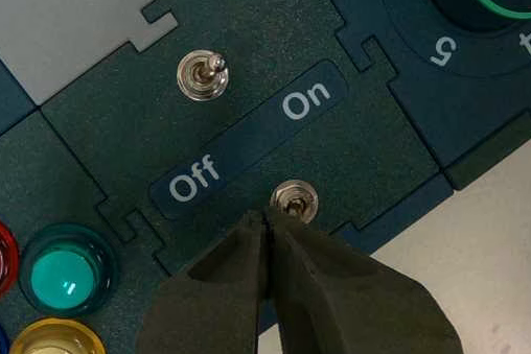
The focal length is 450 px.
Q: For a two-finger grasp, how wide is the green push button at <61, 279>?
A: 2.0 centimeters
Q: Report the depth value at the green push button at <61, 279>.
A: 14.6 centimeters
